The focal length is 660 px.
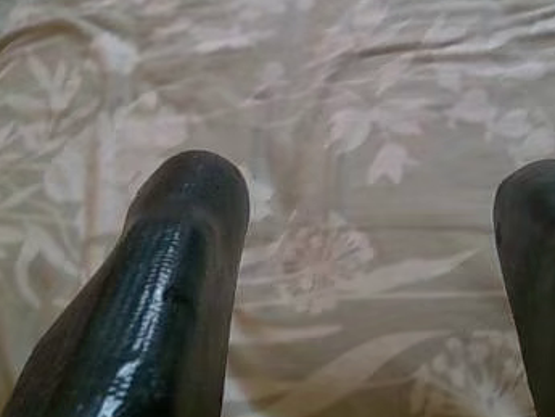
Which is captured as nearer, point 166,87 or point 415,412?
point 415,412

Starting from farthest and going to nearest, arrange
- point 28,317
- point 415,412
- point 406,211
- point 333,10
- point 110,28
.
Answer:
point 110,28 > point 333,10 > point 28,317 > point 406,211 > point 415,412

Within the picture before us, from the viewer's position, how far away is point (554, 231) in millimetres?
79

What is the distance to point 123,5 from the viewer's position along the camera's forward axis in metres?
0.57

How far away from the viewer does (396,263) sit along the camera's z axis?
14.45 inches

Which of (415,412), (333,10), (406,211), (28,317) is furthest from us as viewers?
(333,10)

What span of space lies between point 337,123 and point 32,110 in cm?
25.8

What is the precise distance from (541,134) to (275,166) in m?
0.17

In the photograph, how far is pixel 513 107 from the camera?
0.40 meters

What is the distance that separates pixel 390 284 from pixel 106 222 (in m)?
0.20

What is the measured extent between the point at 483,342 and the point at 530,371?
255 mm

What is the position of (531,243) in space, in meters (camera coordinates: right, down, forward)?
(0.035, 0.005, 0.087)

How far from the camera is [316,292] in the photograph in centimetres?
37.5

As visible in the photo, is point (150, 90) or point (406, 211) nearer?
point (406, 211)

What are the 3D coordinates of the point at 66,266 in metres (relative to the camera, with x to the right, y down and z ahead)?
(-0.137, 0.037, 0.437)

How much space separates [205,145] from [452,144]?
17.1cm

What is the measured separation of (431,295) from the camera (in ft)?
1.15

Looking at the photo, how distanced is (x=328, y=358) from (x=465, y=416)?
7.6cm

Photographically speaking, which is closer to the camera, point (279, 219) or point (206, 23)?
point (279, 219)

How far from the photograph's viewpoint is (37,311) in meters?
0.43

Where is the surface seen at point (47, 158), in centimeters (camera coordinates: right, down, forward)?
(-17.2, -3.8, 49.7)

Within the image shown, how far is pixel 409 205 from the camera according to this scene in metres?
0.38

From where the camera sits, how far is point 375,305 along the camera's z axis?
0.36 meters
